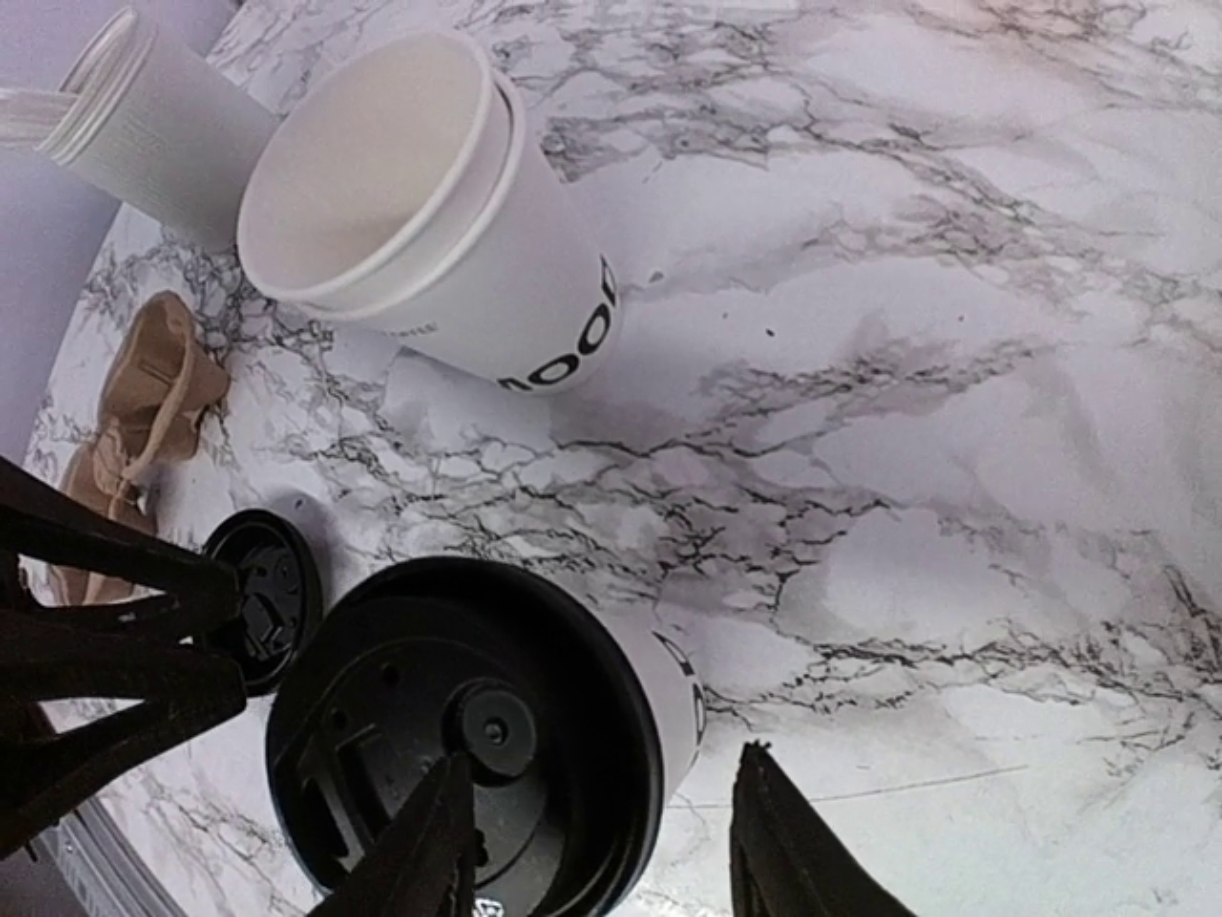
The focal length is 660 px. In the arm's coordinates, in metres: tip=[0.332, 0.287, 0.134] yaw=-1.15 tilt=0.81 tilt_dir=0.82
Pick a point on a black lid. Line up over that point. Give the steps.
Black lid: pixel (270, 554)
Going straight down, the gripper lands at: (638, 767)
Offset right in the image ≈ -0.222 m
Offset up in the image ≈ 0.060 m
Image right, in the arm's axes = (cos(yaw), sin(yaw)) = (cos(-1.15), sin(-1.15)) = (0.408, -0.913)
Image up, in the arm's axes = (-sin(yaw), cos(yaw)) = (0.913, 0.408)
Move = offset right · image right + offset up · image up = -0.222 · (0.408, -0.913) + 0.060 · (0.913, 0.408) = (-0.036, 0.227) m
Goal = tip + move = (0.332, 0.287) + (-0.036, 0.227) = (0.296, 0.514) m
Distance to move = √((-0.036)² + 0.227²) = 0.230 m
Lined up before the move (within 0.02 m)? 0.230 ≥ 0.02, so no
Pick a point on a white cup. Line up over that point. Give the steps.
White cup: pixel (159, 132)
Going straight down, the gripper lands at: (638, 767)
Offset right in the image ≈ -0.279 m
Offset up in the image ≈ 0.286 m
Image right, in the arm's axes = (cos(yaw), sin(yaw)) = (cos(-1.15), sin(-1.15)) = (0.408, -0.913)
Image up, in the arm's axes = (-sin(yaw), cos(yaw)) = (0.913, 0.408)
Move = offset right · image right + offset up · image up = -0.279 · (0.408, -0.913) + 0.286 · (0.913, 0.408) = (0.147, 0.371) m
Goal = tip + move = (0.332, 0.287) + (0.147, 0.371) = (0.479, 0.658) m
Distance to move = √(0.147² + 0.371²) = 0.399 m
Lined up before the move (within 0.02 m)? 0.399 ≥ 0.02, so no
